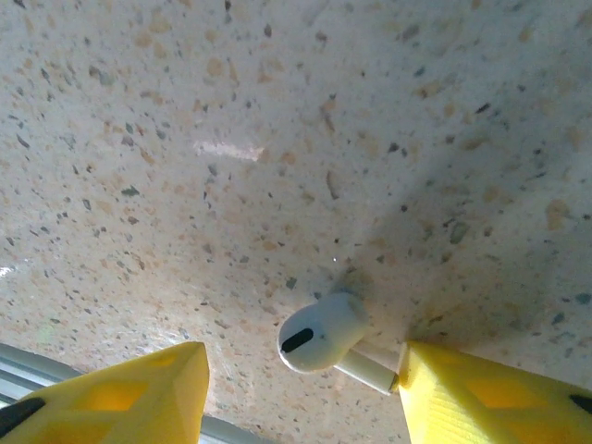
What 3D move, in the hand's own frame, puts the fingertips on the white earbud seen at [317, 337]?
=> right 0.1 inches, up 0.5 inches and back 0.2 inches
